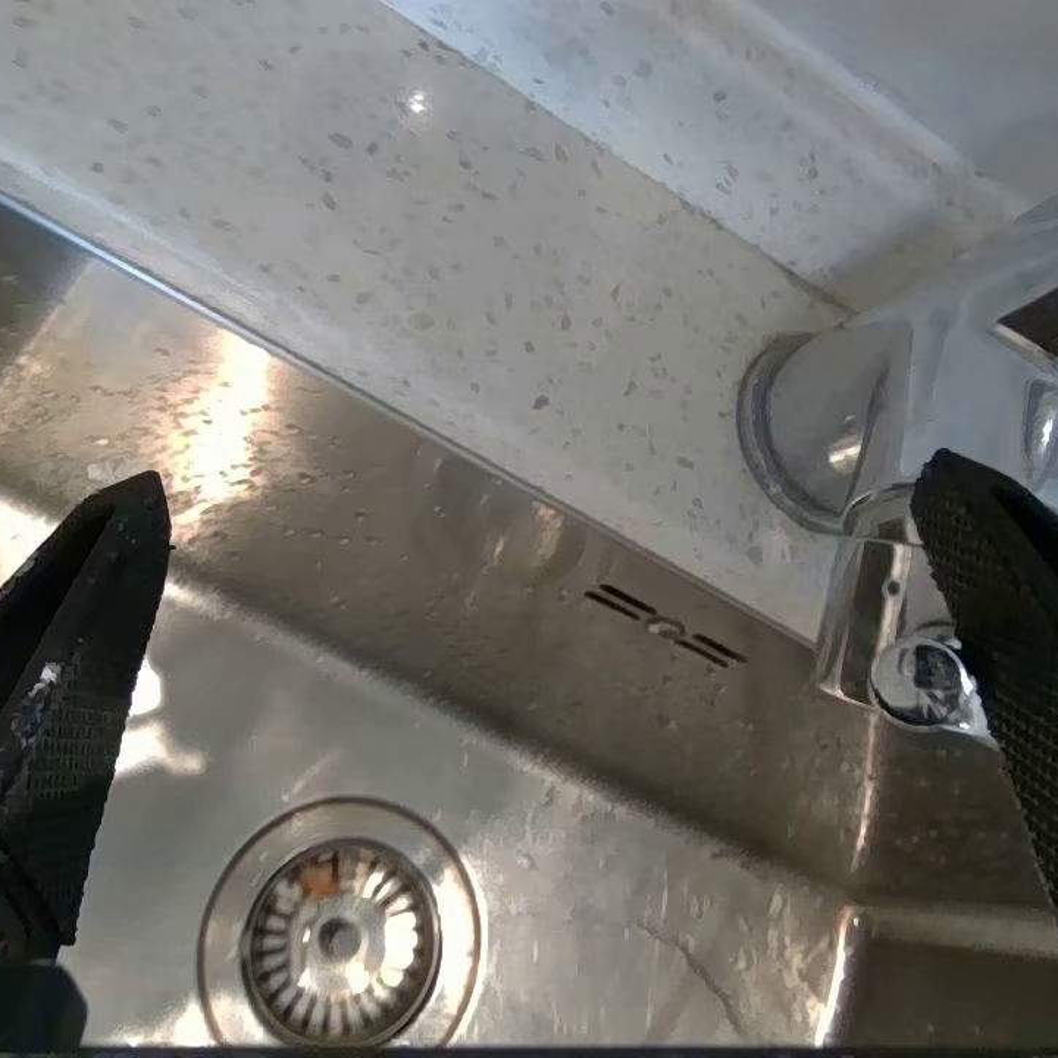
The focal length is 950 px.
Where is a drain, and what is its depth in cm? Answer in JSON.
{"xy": [343, 905], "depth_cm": 38.7}
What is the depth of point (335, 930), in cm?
38.3
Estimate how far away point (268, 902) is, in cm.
37.9
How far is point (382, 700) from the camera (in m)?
0.420
